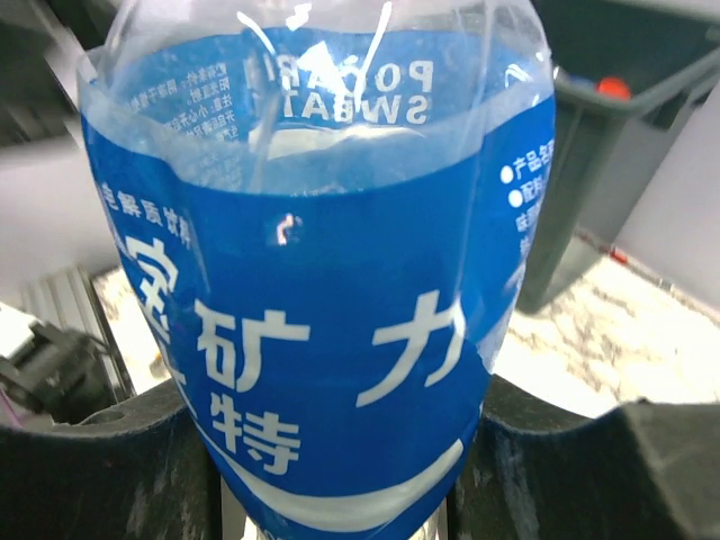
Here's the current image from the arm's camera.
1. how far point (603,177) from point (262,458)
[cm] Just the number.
47.7
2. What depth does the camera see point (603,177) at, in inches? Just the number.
17.6
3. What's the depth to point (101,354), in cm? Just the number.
60.6
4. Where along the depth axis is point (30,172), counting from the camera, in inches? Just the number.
24.8
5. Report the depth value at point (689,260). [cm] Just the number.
63.9
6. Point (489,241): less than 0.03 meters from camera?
No
